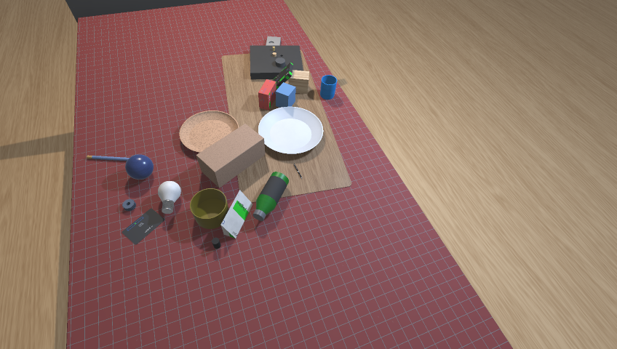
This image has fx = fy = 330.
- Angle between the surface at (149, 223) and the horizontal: 0°
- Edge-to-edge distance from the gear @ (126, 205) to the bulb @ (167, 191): 6 centimeters
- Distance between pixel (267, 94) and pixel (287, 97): 6 centimeters
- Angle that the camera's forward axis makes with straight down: 36°
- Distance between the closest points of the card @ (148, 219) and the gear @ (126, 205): 3 centimeters
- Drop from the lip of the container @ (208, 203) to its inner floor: 5 centimeters
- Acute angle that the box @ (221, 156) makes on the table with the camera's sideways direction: 47°
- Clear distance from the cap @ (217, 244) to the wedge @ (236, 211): 2 centimeters
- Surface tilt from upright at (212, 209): 90°
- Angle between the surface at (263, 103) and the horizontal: 90°
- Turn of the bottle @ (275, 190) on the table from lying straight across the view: 68°
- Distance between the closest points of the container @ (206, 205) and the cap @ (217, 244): 4 centimeters
